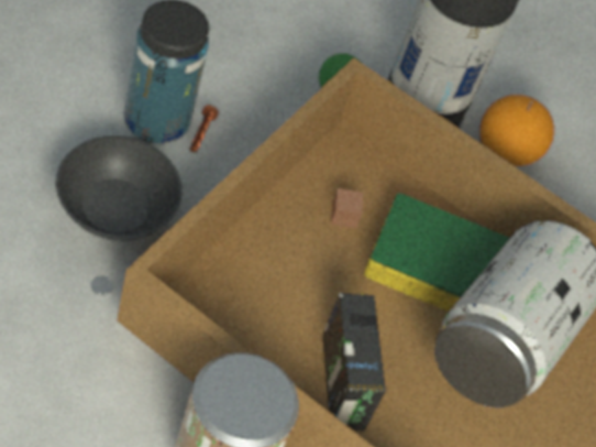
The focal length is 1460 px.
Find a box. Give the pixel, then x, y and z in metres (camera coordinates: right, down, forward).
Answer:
(353,359), at (0.040, 0.100, 1.094)

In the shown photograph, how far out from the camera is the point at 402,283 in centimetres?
120.7

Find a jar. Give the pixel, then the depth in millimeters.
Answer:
(165, 70), 1173 millimeters

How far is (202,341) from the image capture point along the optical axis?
42.74 inches

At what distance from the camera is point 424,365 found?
118.3 cm

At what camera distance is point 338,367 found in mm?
1118

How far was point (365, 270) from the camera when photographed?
121.3 cm

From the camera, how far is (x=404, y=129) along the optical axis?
4.132 feet

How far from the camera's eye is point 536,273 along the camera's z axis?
111.2 cm

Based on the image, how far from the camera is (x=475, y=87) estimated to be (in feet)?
4.20
